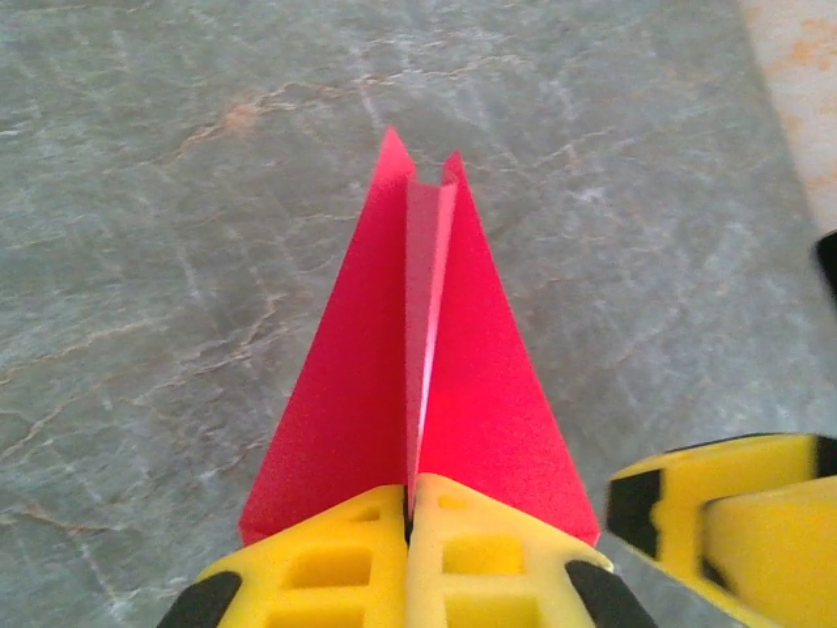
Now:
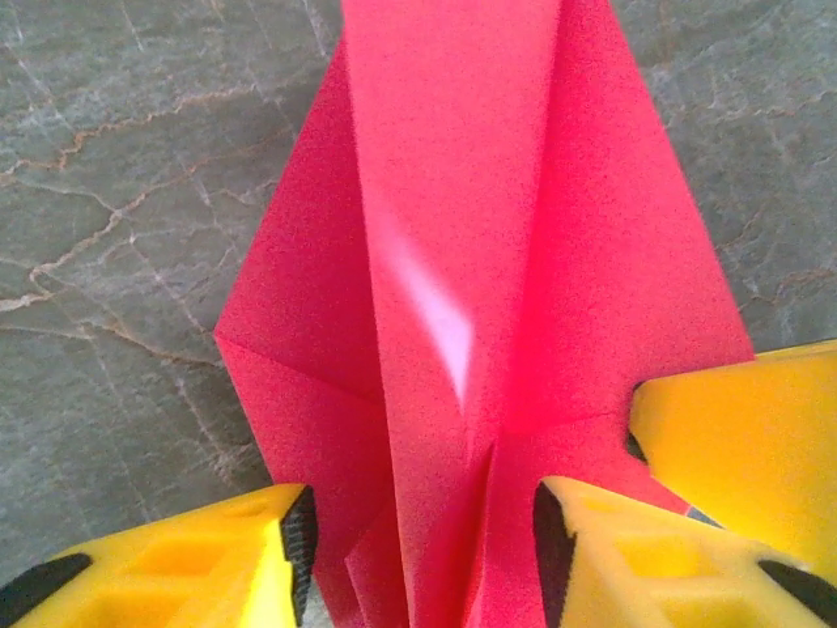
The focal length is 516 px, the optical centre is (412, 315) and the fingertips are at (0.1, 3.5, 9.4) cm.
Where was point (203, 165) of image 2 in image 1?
[106, 381]
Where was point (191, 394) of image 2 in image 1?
[93, 555]
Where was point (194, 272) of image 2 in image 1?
[97, 460]
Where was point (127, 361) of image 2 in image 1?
[41, 537]
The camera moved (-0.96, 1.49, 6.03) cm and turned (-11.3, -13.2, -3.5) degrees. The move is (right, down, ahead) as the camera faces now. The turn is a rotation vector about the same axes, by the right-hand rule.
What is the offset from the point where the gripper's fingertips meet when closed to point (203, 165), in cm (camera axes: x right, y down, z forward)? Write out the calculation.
In image 1: (106, 381)
Lens distortion: small
With the camera's turn undone = (106, 381) rotated by (11.3, 13.2, 3.5) degrees = (250, 263)
Disparity in y = 263 - 165 = 98 px
Pixels from centre = 263 - 315 = -52 px
Depth = (focal length * move down - pixels from centre * move ahead) / disparity = (516 * 1.49 - (-52) * 6.03) / 98 = (768.84 - (-313.56)) / 98 = 1082.4 / 98 = 11.0 cm
Right of the camera = (x - centre x) * depth / focal length = (203 - 412) * 11.0 / 516 = -4.5 cm
Down from the camera = (y - centre y) * depth / focal length = (165 - 315) * 11.0 / 516 = -3.2 cm
Offset = (right, down, depth) - fingertips = (-4.5, -3.2, 11.0) - (0.1, 3.5, 9.4) = (-4.6, -6.7, 1.6) cm
Between the fingers? no
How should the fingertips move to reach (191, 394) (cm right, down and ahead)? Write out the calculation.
In image 1: (93, 555)
Lens distortion: small
With the camera's turn undone = (93, 555) rotated by (11.3, 13.2, 3.5) degrees = (244, 410)
Disparity in x = 244 - 191 = 53 px
Pixels from centre = 244 - 412 = -168 px
Depth = (focal length * move right - pixels from centre * move ahead) / disparity = (516 * (-0.96) - (-168) * 6.03) / 53 = (-495.36 - (-1013.04)) / 53 = 517.68 / 53 = 9.8 cm
Right of the camera = (x - centre x) * depth / focal length = (191 - 412) * 9.8 / 516 = -4.2 cm
Down from the camera = (y - centre y) * depth / focal length = (394 - 315) * 9.8 / 516 = 1.5 cm
Offset = (right, down, depth) - fingertips = (-4.2, 1.5, 9.8) - (0.1, 3.5, 9.4) = (-4.3, -2.0, 0.4) cm
Between the fingers? maybe
